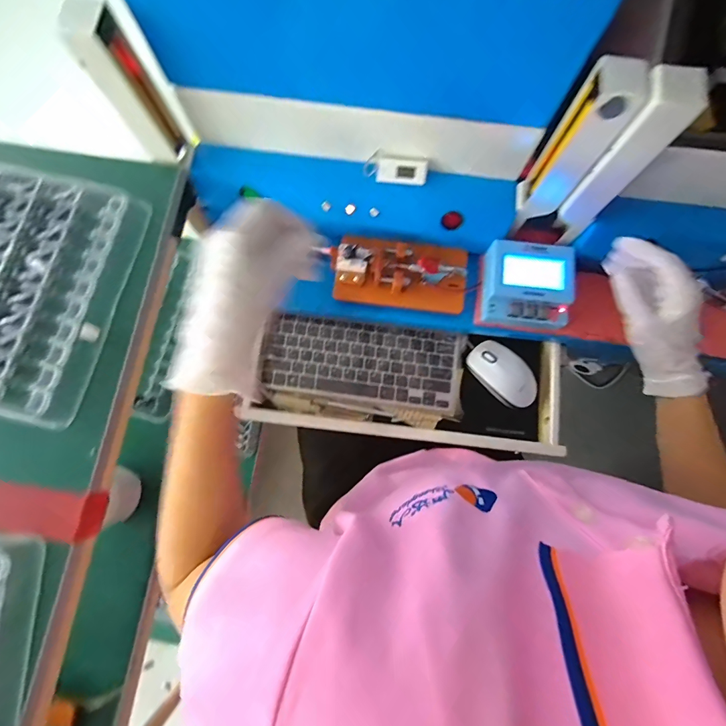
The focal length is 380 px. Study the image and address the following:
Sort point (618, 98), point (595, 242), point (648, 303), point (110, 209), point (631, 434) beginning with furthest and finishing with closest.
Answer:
point (631, 434), point (595, 242), point (110, 209), point (648, 303), point (618, 98)

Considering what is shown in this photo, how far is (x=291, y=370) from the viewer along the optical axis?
1.810 ft

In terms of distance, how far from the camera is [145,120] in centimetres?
38.7

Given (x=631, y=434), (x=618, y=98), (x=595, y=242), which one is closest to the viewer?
(x=618, y=98)

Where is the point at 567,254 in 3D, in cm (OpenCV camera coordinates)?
(24.9, -13.2, 46.3)

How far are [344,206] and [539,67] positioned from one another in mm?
233

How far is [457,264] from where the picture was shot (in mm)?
504

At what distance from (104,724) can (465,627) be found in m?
0.690

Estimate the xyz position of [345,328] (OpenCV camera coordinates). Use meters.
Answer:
(-0.025, -0.051, 0.558)

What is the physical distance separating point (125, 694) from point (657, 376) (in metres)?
0.747

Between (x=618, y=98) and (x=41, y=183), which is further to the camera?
(x=41, y=183)

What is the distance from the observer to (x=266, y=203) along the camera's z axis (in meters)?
0.289

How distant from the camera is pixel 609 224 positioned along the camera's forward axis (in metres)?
0.440

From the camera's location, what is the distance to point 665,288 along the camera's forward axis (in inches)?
14.42

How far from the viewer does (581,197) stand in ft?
1.318

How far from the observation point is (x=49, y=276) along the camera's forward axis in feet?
1.289

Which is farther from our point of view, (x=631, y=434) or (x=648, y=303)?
(x=631, y=434)

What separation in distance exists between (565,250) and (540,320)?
9.1 centimetres

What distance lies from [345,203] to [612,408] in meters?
0.682

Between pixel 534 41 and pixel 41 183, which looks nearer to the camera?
pixel 534 41

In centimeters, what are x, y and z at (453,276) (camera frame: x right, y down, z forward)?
(11.8, -11.2, 49.5)

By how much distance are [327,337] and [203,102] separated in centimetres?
30.9

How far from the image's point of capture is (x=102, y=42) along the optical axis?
12.39 inches
